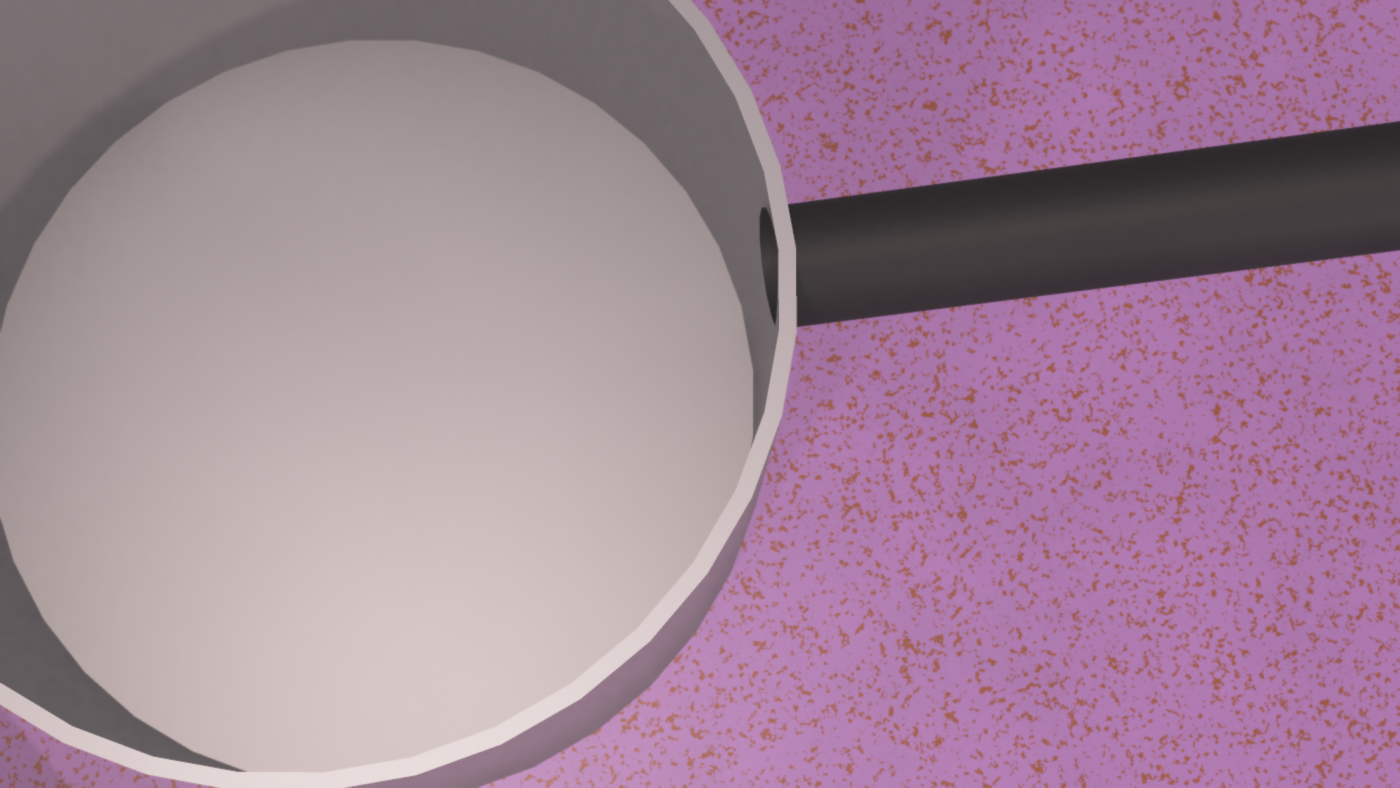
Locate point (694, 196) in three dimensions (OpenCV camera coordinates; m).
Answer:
(-0.001, -0.041, 0.508)

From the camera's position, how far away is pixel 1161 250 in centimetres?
40.9

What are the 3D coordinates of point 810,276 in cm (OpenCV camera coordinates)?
(1.9, -2.0, 41.7)

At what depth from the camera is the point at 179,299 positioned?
1.671 feet

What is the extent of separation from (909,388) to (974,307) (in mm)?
22

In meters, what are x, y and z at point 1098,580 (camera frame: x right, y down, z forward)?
(0.082, 0.038, 0.501)

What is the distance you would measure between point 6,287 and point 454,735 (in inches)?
5.20

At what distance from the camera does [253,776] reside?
39.8cm

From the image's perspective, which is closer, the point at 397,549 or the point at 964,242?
the point at 964,242

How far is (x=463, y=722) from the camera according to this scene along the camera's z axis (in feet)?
1.609

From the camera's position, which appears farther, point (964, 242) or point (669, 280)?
point (669, 280)

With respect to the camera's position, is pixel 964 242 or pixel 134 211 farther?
pixel 134 211

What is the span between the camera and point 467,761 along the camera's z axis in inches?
16.14

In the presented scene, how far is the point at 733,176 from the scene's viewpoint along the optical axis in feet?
1.500

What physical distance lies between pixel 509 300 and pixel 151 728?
0.113 metres

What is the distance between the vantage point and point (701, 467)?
19.74 inches

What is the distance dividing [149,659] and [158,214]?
3.69 inches

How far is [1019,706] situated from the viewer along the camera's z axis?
19.49 inches

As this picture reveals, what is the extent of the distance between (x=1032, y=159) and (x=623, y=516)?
0.117 meters

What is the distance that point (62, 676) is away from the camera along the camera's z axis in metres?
0.463

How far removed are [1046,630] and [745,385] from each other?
8.0 centimetres
